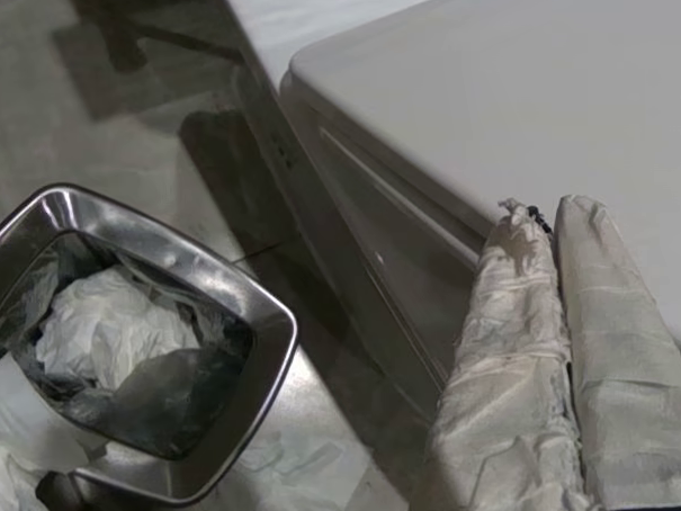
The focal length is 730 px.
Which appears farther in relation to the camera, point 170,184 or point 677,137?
point 170,184

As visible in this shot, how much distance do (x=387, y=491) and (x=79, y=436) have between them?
0.421 m

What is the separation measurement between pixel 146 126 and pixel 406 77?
0.568 metres

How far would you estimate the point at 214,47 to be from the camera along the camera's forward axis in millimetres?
923

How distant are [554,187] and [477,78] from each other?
9.8cm

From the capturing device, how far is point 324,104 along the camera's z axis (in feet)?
1.325

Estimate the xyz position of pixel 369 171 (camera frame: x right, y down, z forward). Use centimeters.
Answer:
(1.7, -4.4, 38.7)

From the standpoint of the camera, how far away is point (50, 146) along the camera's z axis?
0.890 m

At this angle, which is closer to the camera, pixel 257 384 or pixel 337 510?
pixel 257 384

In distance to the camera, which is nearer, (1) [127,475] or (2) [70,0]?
(1) [127,475]

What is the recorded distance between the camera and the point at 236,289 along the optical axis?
578 millimetres

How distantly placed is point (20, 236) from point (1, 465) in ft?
0.513

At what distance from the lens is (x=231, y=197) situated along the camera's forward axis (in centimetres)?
88.8

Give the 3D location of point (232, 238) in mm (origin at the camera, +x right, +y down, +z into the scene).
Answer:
(-118, -20, 881)

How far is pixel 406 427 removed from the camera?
862 millimetres

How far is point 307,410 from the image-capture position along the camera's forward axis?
857 mm

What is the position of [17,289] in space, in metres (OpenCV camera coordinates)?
(-0.227, 0.025, 0.578)

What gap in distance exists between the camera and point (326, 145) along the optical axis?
1.407ft

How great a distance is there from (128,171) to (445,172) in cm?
62.9

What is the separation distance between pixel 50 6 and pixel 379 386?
0.579 metres

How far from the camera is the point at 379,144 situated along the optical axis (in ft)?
1.180

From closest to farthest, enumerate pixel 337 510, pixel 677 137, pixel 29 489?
pixel 677 137
pixel 29 489
pixel 337 510

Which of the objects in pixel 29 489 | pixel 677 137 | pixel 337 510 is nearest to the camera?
pixel 677 137
